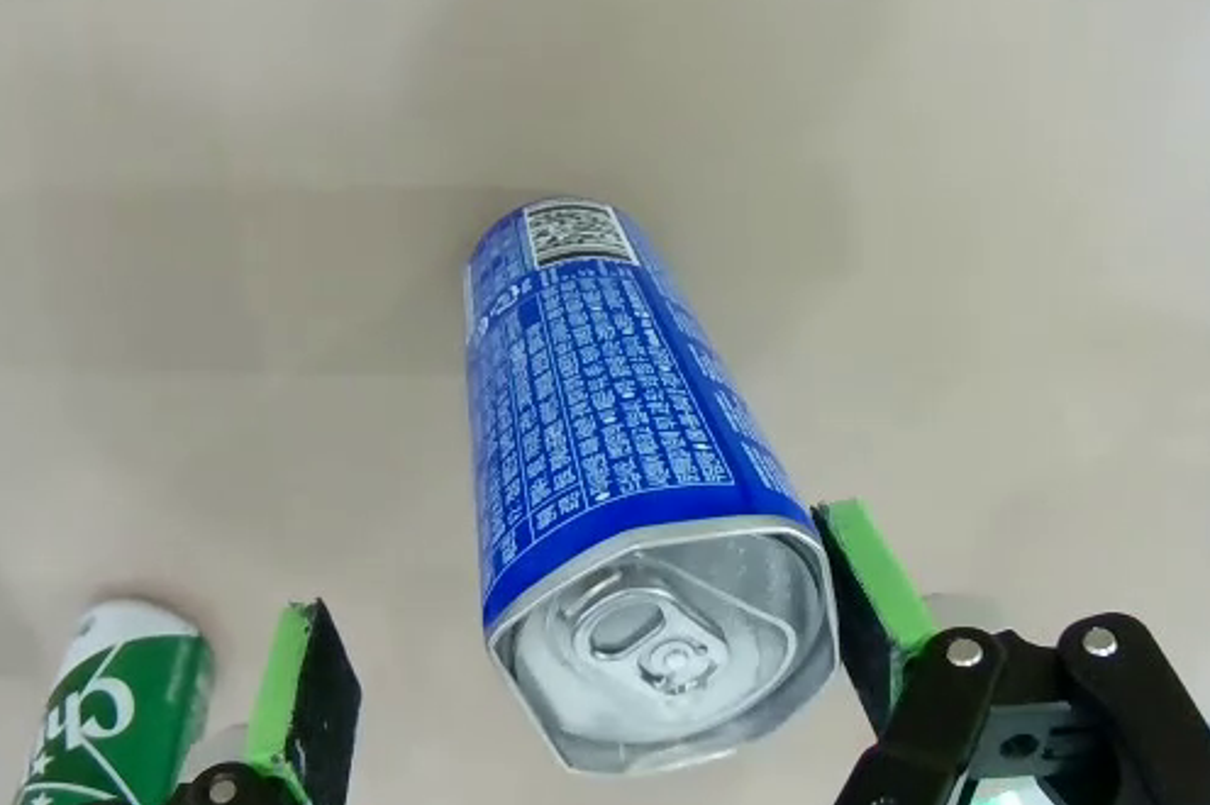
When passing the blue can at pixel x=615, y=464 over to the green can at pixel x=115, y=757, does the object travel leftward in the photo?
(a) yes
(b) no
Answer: (a) yes
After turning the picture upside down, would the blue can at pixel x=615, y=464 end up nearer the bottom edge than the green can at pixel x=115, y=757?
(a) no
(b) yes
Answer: (b) yes
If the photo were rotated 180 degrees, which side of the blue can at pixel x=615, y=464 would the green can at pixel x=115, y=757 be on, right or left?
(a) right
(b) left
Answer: (a) right
